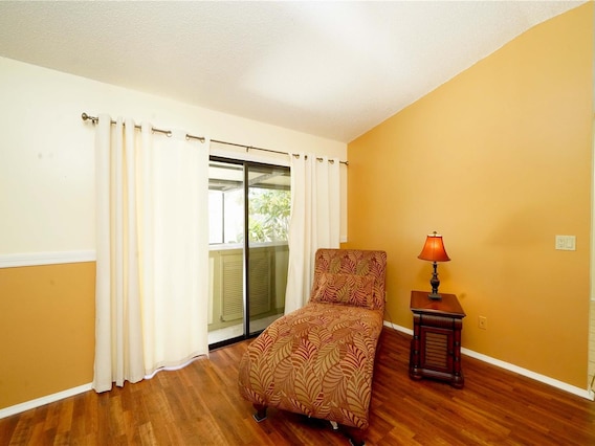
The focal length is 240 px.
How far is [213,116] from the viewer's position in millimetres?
2464

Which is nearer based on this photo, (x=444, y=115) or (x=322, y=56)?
(x=322, y=56)

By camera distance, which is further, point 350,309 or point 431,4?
point 350,309

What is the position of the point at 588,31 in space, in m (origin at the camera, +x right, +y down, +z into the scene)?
(2.05, -1.34, 1.61)

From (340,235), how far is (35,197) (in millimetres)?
2948

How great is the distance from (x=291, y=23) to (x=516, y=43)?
1.89 m

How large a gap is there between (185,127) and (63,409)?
2295mm

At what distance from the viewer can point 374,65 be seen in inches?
80.3

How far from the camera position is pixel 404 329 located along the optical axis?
2.74 meters

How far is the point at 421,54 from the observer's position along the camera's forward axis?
197 centimetres

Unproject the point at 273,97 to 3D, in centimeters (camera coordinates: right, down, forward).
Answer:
(-21, -120, 236)

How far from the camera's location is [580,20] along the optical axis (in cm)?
163

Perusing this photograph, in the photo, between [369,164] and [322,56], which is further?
[369,164]

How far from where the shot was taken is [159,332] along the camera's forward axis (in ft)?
7.09

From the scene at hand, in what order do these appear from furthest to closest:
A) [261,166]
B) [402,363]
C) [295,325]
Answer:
1. [261,166]
2. [402,363]
3. [295,325]

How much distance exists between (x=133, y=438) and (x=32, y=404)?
2.93 ft

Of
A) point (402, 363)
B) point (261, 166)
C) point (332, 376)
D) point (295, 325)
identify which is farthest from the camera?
point (261, 166)

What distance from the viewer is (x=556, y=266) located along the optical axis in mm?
1761

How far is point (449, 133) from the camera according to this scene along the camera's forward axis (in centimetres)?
235

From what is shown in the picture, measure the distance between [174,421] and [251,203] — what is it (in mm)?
1898

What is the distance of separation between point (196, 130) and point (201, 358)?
2149 mm

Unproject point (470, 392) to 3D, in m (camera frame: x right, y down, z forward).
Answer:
(1.29, 1.25, 1.74)

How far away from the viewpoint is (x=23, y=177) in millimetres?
1744
